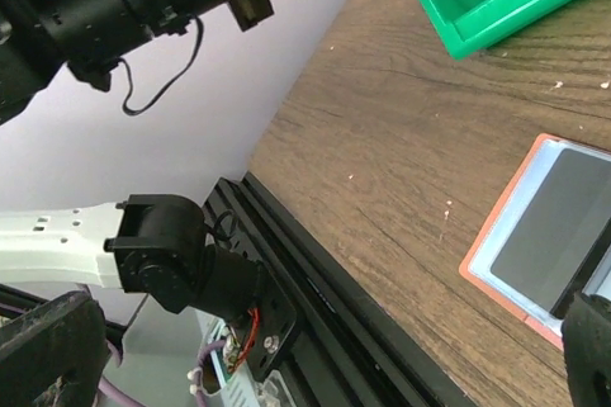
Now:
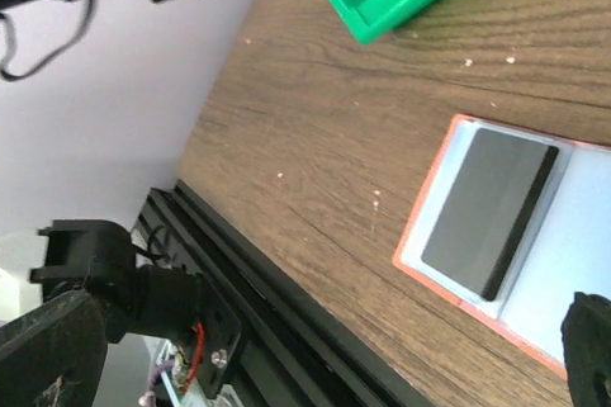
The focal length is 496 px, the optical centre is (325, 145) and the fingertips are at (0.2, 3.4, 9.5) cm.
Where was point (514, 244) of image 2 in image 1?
[591, 265]
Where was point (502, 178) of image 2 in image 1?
[585, 199]
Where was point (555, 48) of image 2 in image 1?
out of view
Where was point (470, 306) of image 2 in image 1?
[537, 322]
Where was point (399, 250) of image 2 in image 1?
[468, 260]
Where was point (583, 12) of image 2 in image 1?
out of view
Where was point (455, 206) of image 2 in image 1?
[531, 222]
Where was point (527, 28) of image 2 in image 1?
out of view
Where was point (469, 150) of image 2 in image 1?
[551, 169]
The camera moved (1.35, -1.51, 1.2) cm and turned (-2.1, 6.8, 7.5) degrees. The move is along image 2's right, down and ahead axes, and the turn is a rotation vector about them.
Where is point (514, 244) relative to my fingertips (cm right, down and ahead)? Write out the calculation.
Same point in image 1: (591, 265)
Lens distortion: small
Corrected for the turn = (591, 265) rotated by (2.1, -6.8, -7.5) degrees = (529, 210)
Disparity in y = 210 - 244 = -34 px
Pixels from centre = 210 - 145 = 65 px
Depth = (focal length · move down - pixels from centre · move ahead) / disparity = (496 · (-1.51) - 65 · 1.2) / (-34) = (-748.96 - 78) / (-34) = -826.96 / (-34) = 24.3 cm
Right of the camera = (x - centre x) · depth / focal length = (514 - 325) · 24.3 / 496 = 9.3 cm
Down from the camera = (y - centre y) · depth / focal length = (244 - 145) · 24.3 / 496 = 4.9 cm
Offset = (right, down, depth) - fingertips = (9.3, 4.9, 24.3) - (0.2, 3.4, 9.5) = (9.1, 1.5, 14.8) cm
Between the fingers? no
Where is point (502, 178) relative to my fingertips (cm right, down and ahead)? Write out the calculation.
Same point in image 1: (585, 199)
Lens distortion: small
Corrected for the turn = (585, 199) rotated by (2.1, -6.8, -7.5) degrees = (517, 150)
Disparity in y = 150 - 178 = -28 px
Pixels from centre = 150 - 145 = 5 px
Depth = (focal length · move down - pixels from centre · move ahead) / disparity = (496 · (-1.51) - 5 · 1.2) / (-28) = (-748.96 - 6) / (-28) = -754.96 / (-28) = 27.0 cm
Right of the camera = (x - centre x) · depth / focal length = (502 - 325) · 27.0 / 496 = 9.6 cm
Down from the camera = (y - centre y) · depth / focal length = (178 - 145) · 27.0 / 496 = 1.8 cm
Offset = (right, down, depth) - fingertips = (9.6, 1.8, 27.0) - (0.2, 3.4, 9.5) = (9.4, -1.6, 17.5) cm
Between the fingers? no
